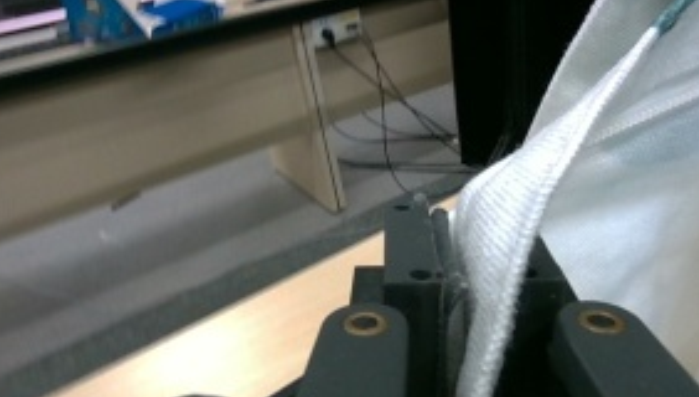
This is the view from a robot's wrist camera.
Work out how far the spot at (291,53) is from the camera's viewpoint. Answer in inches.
67.7in
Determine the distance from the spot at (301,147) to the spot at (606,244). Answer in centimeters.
194.0cm
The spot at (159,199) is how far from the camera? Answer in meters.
2.404m
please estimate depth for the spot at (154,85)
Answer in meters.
1.554m
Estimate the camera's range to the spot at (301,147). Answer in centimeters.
206.5cm
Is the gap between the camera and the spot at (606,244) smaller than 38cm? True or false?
true
